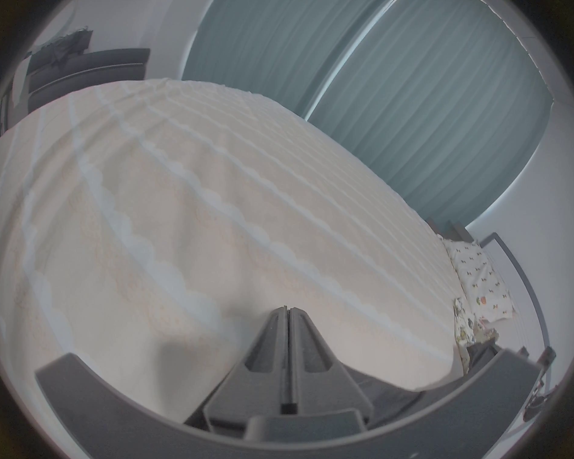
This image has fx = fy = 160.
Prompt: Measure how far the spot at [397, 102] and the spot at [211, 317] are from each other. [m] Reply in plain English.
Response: Taking depth into account, the spot at [397, 102] and the spot at [211, 317] are 1.469 m apart.

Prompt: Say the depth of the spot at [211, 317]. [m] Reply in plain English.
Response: From where the picture was taken, the spot at [211, 317] is about 0.082 m away.

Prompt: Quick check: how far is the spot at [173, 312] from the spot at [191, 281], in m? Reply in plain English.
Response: The segment joining the spot at [173, 312] and the spot at [191, 281] has a length of 0.022 m.

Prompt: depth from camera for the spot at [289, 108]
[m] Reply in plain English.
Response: From where the picture was taken, the spot at [289, 108] is about 1.085 m away.

